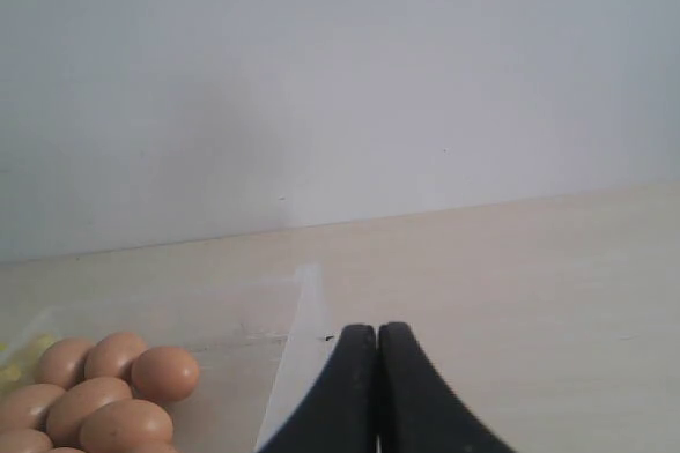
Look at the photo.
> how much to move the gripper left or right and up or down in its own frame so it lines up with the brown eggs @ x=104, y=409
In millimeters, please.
It's 172 mm to the left and 183 mm down.
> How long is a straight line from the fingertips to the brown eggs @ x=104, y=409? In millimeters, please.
That's about 327 mm.
